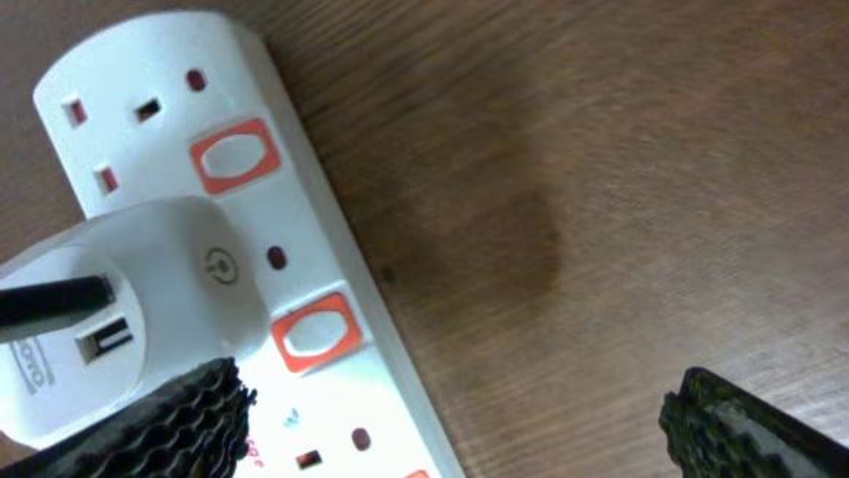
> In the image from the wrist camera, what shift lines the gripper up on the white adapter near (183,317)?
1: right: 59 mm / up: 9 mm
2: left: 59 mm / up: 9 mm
2
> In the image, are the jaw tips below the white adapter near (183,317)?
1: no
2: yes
2
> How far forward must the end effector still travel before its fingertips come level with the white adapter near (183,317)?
10 mm
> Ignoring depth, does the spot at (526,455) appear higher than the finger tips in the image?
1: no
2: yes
1
